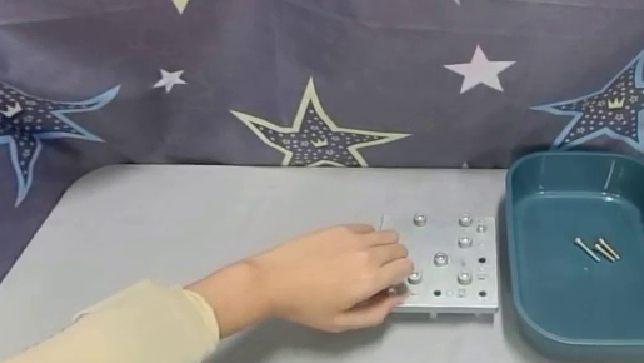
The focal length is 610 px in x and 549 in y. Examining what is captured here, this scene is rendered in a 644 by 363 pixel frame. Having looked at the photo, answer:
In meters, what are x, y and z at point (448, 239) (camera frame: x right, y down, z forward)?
(0.121, 0.063, 0.583)

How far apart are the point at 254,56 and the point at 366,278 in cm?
29.1

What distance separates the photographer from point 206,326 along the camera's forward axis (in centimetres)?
45.2

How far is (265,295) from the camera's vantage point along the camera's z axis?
48.4 centimetres

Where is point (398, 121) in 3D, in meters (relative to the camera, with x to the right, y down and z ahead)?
(0.078, -0.070, 0.638)

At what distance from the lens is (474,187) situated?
2.226ft

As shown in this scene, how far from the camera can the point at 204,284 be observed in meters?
0.484

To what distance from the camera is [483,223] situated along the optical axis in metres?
0.593

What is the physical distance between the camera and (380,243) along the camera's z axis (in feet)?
1.685

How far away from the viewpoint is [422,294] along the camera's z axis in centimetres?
54.3

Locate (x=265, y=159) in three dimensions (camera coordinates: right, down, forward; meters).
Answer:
(-0.061, -0.029, 0.740)

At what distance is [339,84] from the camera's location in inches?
23.83

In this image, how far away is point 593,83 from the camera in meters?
0.549

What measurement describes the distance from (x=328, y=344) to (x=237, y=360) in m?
0.079
